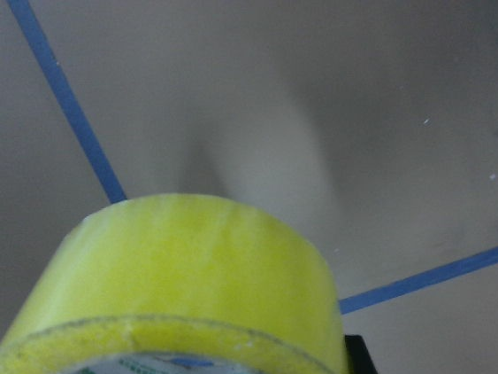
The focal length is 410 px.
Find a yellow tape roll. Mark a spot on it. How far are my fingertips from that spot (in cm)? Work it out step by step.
Where the fingertips would meet: at (315, 361), depth ≈ 16.0 cm
Yellow tape roll: at (195, 275), depth ≈ 10.1 cm
Ahead = object depth - fingertip depth = 10.1 - 16.0 = -5.9 cm
Right of the fingertips ≈ -3.3 cm
Down from the fingertips ≈ -4.2 cm
Distance = √(ahead² + right² + down²) = √((-5.9)² + (-3.3)² + (-4.2)²) = 8.0 cm
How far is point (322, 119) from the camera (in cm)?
21.9
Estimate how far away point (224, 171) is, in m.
0.229
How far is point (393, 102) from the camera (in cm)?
21.6
